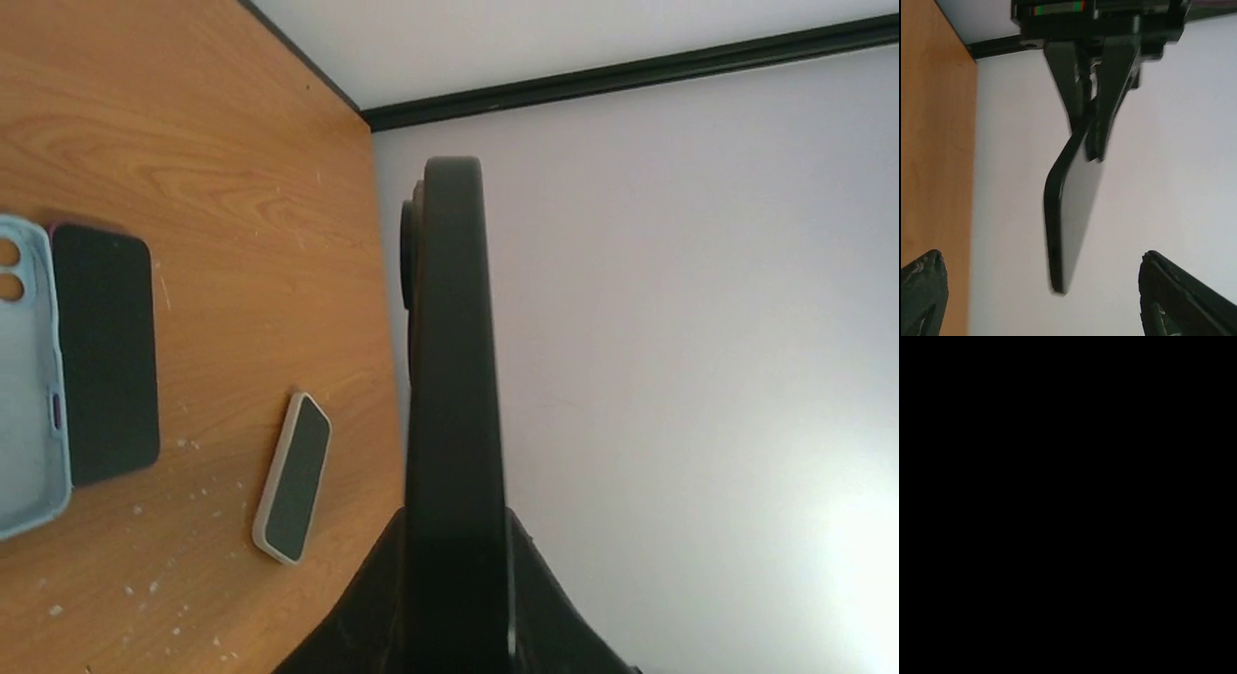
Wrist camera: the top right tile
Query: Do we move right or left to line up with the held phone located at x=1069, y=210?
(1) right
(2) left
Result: 1
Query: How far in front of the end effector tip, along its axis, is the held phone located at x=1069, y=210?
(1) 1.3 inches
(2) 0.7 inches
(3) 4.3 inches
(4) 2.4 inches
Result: 1
